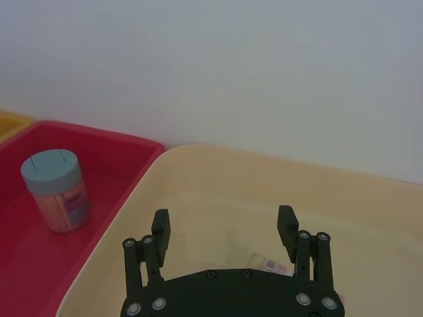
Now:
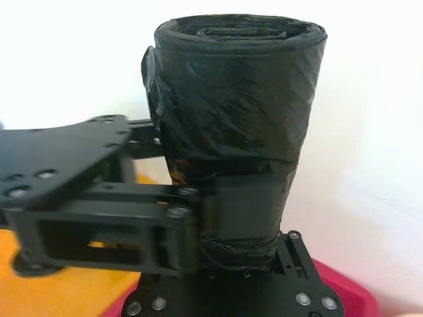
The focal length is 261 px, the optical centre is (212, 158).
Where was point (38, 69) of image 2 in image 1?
out of view
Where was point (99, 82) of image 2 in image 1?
out of view
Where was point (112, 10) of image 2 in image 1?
out of view
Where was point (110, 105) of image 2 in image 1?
out of view
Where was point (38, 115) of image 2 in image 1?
out of view
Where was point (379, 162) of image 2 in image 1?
[141, 35]
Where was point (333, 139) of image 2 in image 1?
[109, 21]
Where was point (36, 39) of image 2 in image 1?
out of view
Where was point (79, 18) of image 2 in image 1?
out of view
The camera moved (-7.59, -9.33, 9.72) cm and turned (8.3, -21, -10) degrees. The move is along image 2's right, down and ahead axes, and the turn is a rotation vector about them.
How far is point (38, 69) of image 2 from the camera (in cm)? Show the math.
Same point in image 1: out of view, so can't triangulate
Depth ≈ 44.7 cm
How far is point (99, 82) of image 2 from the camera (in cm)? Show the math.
Same point in image 1: out of view, so can't triangulate
Depth ≈ 35.4 cm
